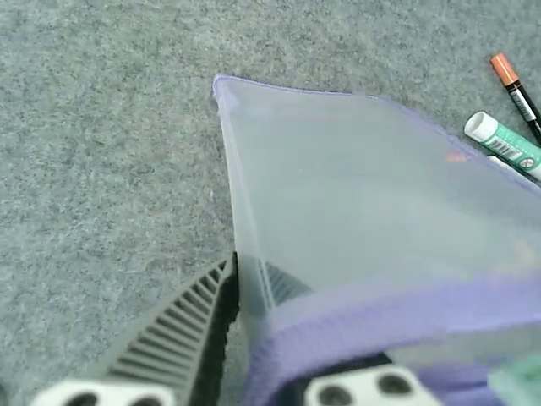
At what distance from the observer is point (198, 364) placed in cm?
8.3

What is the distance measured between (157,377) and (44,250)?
0.18m

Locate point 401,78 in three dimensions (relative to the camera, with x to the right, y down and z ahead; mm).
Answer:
(101, -96, 292)

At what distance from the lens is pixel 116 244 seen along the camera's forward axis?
23.5 centimetres

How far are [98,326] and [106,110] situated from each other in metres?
0.13

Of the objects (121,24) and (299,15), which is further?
(299,15)

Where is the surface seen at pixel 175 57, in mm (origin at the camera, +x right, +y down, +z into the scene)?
(-62, -97, 254)

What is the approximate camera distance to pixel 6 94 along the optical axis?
0.748 ft

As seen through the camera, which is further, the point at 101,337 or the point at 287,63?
the point at 287,63

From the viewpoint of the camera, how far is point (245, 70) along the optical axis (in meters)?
0.26

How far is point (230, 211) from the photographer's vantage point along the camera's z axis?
25.4 centimetres

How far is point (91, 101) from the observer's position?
23.9 cm

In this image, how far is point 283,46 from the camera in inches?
10.73

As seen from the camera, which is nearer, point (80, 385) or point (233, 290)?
point (80, 385)

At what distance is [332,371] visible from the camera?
0.256ft

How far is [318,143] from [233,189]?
2.41 inches

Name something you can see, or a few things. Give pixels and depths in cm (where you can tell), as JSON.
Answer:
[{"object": "pouch", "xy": [363, 194]}, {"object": "table cover", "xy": [102, 169], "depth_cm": 23.7}]

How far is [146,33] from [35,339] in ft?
0.65
